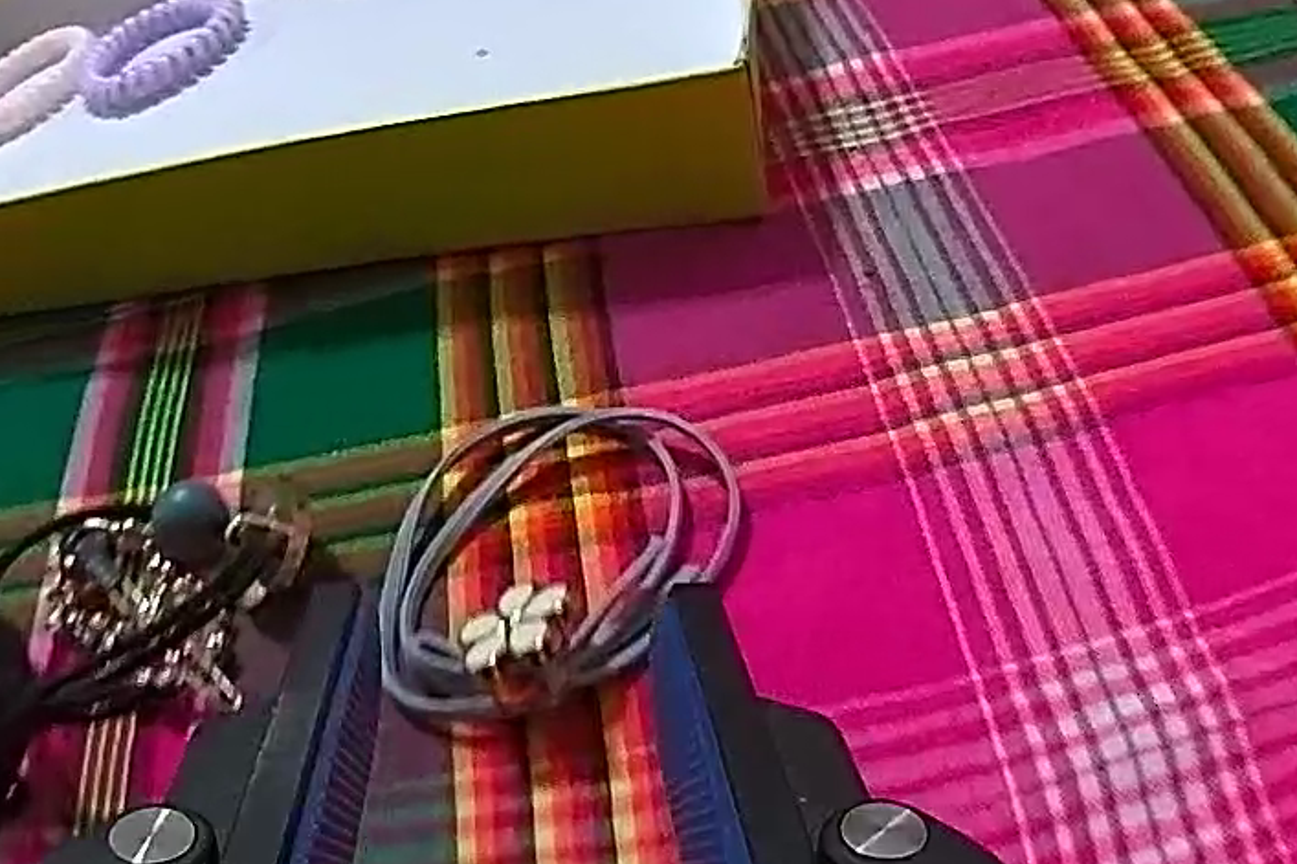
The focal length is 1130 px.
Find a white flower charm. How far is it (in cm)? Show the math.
Pixel: (518, 631)
Edges: (473, 671), (565, 589)
Size in the image = √((565 − 473)² + (671 − 589)²) = 123 px
Real size ≈ 1.6 cm
Depth = focal length × real size / size in the image = 1130 × 1.6 / 123 = 14.7 cm
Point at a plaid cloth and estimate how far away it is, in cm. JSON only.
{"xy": [1211, 492], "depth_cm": 14.1}
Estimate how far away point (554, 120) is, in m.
0.195
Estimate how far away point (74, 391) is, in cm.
22.5
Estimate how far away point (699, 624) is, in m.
0.111
